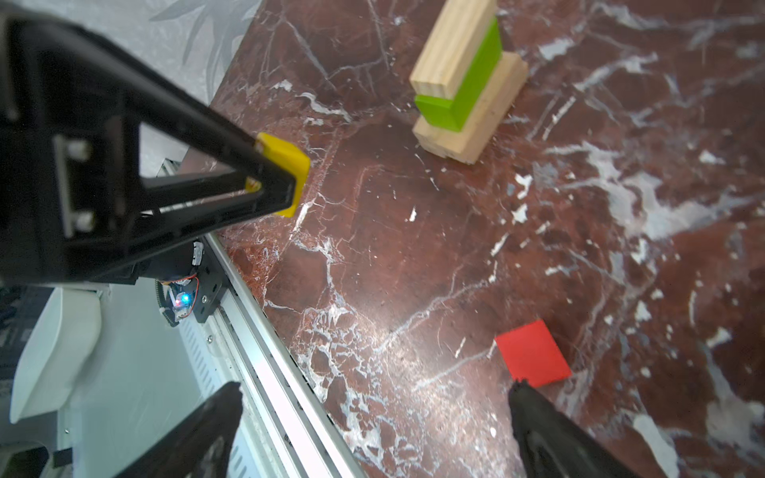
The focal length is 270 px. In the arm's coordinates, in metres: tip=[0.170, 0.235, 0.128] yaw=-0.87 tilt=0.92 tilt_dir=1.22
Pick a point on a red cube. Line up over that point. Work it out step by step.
Red cube: pixel (533, 353)
Where the gripper would land: (463, 360)
Error right in the picture: about 0.046 m
Error up in the picture: about 0.006 m
Picture right, in the arm's axes = (cos(yaw), sin(yaw)) = (cos(-0.87), sin(-0.87)) = (0.645, -0.764)
Picture up, in the arm's axes = (-sin(yaw), cos(yaw)) = (0.764, 0.645)
Move = error right * picture right + error up * picture up = 0.046 * (0.645, -0.764) + 0.006 * (0.764, 0.645) = (0.034, -0.031) m
Target = tip + move = (0.170, 0.235) + (0.034, -0.031) = (0.204, 0.204) m
Length of the move = sqrt(0.034^2 + (-0.031)^2) = 0.046 m
Lined up before the move (within 0.02 m)? 0.046 >= 0.02, so no
